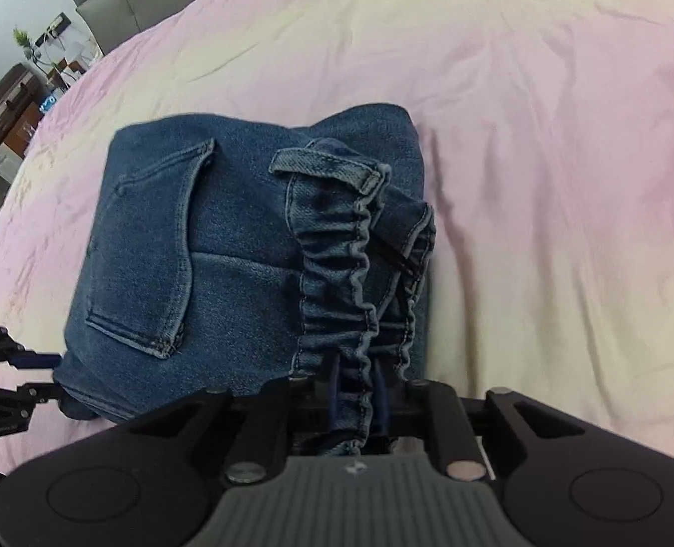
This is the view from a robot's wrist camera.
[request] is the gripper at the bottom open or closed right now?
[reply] looks closed
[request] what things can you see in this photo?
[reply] folded jeans, pink and yellow sheet, black gripper, small plant
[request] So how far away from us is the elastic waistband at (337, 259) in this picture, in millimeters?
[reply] 130
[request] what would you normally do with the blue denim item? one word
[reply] wear
